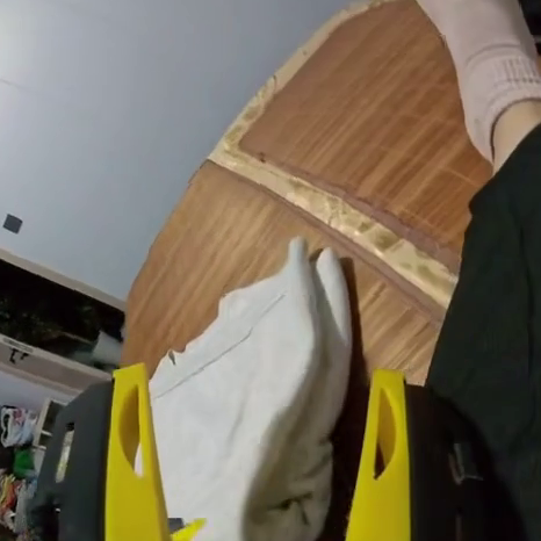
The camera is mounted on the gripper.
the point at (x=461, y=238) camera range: 338 mm
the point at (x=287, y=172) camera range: 819 mm
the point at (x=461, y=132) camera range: 418 mm
